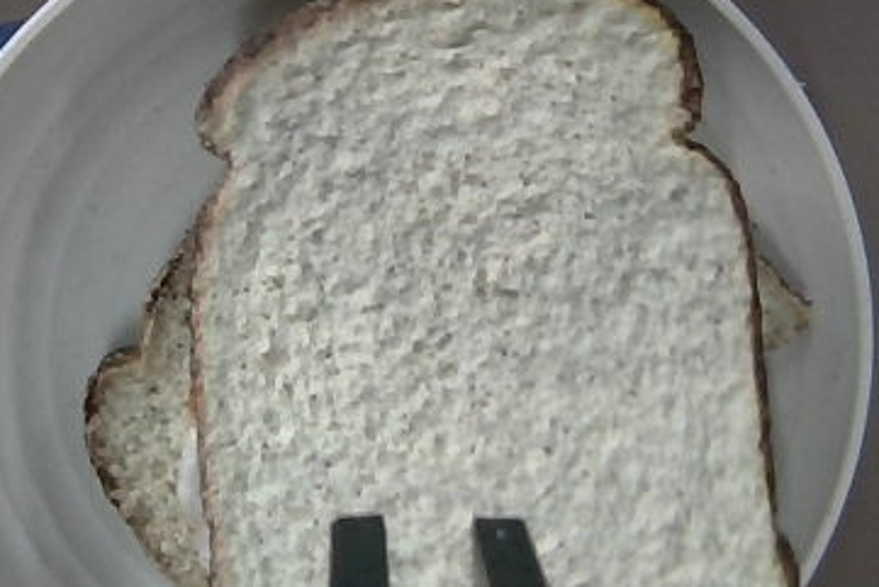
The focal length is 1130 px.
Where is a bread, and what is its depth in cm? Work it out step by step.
Pixel: (473, 300)
Opposite edges: (194, 368), (755, 309)
Span in pixels = sqrt((755 - 194)^2 + (368 - 309)^2) = 564 px
Real span: about 10.5 cm
Depth = focal length * real span / span in pixels = 1130 * 10.5 / 564 = 21.0 cm
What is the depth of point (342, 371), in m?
0.21
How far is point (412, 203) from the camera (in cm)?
20.6
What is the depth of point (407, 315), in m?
0.21
